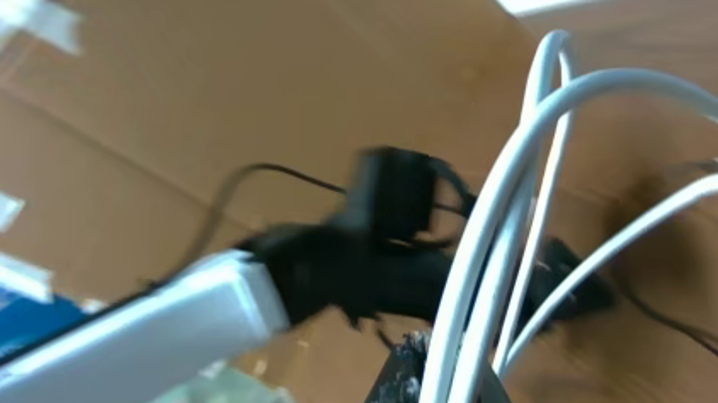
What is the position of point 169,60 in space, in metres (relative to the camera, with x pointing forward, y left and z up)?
(0.887, 0.290, 0.220)

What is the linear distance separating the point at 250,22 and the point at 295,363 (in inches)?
22.84

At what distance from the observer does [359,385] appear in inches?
31.51

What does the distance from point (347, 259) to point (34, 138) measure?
0.679 metres

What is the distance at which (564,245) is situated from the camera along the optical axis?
41.6 centimetres

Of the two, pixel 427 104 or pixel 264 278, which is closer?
pixel 264 278

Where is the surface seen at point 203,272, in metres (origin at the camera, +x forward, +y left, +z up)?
(0.353, 0.094, -0.044)

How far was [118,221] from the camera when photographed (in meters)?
0.905

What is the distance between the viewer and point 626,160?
0.611m

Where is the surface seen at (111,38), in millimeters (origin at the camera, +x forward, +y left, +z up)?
(864, 366, 245)

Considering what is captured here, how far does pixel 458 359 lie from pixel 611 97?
0.711 m

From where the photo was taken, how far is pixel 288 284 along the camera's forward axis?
0.361 metres

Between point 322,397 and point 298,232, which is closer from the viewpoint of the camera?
point 298,232

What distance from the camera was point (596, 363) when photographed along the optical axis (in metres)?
0.508

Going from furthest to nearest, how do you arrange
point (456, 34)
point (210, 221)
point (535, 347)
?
point (456, 34) → point (210, 221) → point (535, 347)

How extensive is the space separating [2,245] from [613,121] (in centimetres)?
87.7

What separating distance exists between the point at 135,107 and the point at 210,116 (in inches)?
4.28

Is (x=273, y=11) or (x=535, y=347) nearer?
(x=535, y=347)

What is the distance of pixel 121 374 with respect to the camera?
31.4cm

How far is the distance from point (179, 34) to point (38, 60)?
0.196m

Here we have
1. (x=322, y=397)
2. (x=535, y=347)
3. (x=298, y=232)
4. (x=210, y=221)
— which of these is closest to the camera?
(x=298, y=232)

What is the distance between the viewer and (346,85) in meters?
0.974

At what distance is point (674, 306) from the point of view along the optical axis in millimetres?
471
